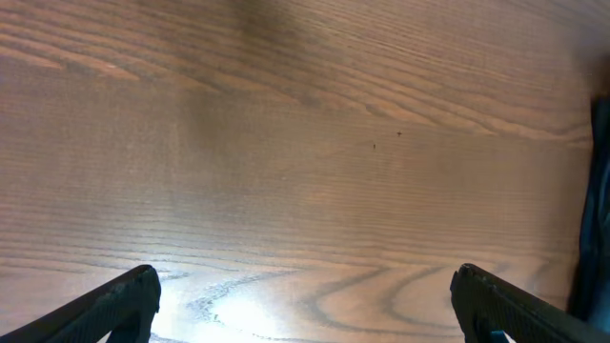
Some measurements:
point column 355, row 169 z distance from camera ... 35.7 cm
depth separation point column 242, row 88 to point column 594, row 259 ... 14.2 cm
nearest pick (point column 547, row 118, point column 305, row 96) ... point column 305, row 96
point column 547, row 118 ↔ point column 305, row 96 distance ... 37.9 cm
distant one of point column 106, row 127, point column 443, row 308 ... point column 443, row 308
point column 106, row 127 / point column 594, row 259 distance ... 66.6 cm
